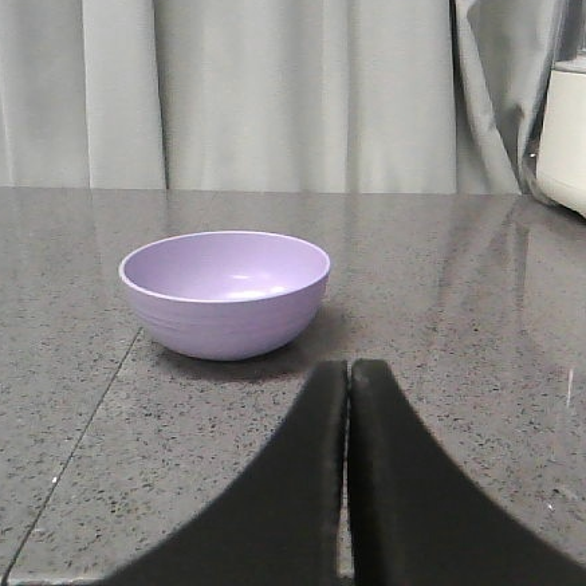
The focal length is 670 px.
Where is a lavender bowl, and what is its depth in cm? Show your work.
Pixel: (233, 318)
Edges: (126, 295), (322, 295)
Span in pixels = 322 − 126 = 196 px
True span ≈ 11.7 cm
Distance from the camera = focal length × true span ÷ span in pixels = 670 × 11.7 ÷ 196 = 40.0 cm
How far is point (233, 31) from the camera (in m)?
0.835
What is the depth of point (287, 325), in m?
0.405
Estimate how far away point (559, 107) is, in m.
0.779
